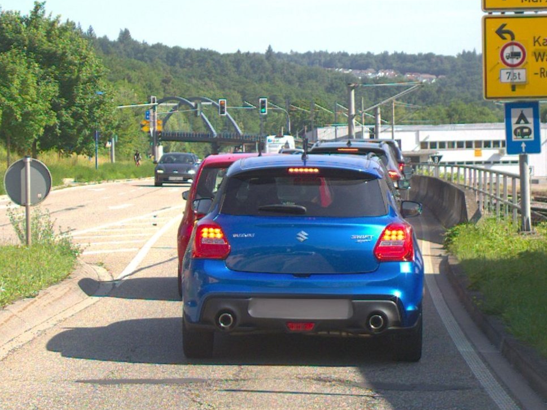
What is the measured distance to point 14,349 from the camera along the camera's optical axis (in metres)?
14.1

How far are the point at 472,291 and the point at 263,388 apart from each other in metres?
8.24

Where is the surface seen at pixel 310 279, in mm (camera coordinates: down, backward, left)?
(511, -13417, -254)

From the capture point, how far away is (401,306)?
13.4 metres

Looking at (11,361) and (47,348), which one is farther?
(47,348)

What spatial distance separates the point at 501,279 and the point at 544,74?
9.22m

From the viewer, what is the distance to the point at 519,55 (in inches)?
1076

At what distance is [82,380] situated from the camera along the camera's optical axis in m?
12.3

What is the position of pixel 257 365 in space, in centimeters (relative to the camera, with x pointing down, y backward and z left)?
(110, -1326, 11)

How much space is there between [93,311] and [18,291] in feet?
2.57

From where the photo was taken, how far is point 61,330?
50.3ft

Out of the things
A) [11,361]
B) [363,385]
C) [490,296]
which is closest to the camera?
[363,385]

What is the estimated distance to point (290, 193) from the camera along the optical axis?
581 inches

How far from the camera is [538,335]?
14104mm

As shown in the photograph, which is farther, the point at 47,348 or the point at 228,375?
the point at 47,348

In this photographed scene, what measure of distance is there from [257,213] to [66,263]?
277 inches

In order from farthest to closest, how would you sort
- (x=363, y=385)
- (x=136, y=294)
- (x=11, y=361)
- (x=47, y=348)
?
(x=136, y=294), (x=47, y=348), (x=11, y=361), (x=363, y=385)

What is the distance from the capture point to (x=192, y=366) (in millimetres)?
13200

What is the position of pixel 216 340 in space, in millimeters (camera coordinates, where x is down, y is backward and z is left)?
(964, -13845, 407)

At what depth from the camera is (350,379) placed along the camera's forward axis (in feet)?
41.8

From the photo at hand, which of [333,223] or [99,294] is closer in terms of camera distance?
[333,223]

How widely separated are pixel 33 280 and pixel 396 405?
23.1 ft

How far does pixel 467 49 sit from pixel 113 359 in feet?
48.7
